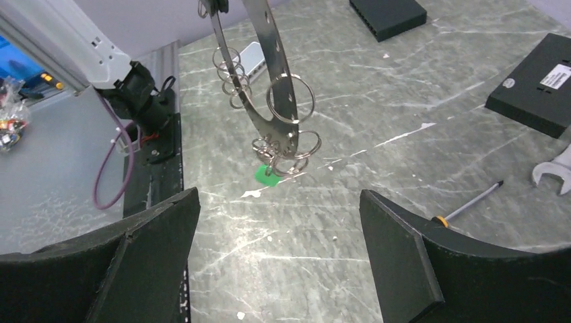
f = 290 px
Input: Dragging the black box located at (530,99) to the left in the image: toward the centre or away from the centre?
Output: toward the centre
Input: Would taping a card over the right half of the image leave the black box located at (530,99) mostly uncovered?
Output: no
